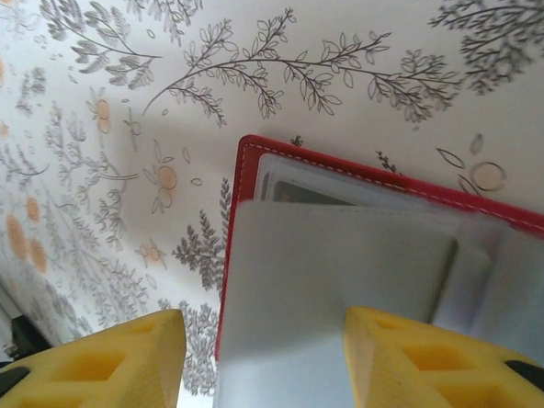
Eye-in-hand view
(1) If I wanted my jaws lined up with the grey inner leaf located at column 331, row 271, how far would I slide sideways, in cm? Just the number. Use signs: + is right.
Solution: +1.8
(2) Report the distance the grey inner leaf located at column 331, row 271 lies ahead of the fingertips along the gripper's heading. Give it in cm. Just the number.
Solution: 0.9
